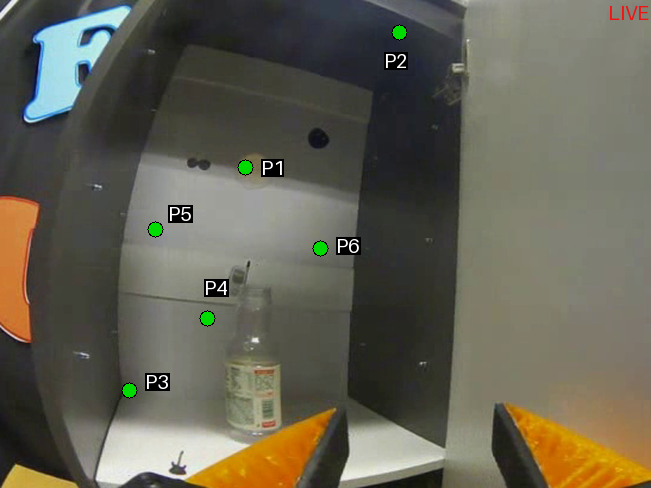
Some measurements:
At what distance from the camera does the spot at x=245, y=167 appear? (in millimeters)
578 mm.
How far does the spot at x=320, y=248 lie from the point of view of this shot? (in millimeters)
608 mm.
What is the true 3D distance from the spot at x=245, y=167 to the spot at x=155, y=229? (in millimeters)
175 mm.
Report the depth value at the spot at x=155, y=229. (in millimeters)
528 mm.
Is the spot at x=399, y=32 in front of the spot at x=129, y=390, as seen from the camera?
Yep.
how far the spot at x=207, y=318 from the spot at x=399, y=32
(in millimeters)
523 mm.
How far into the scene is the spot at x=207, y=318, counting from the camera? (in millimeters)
548 mm.
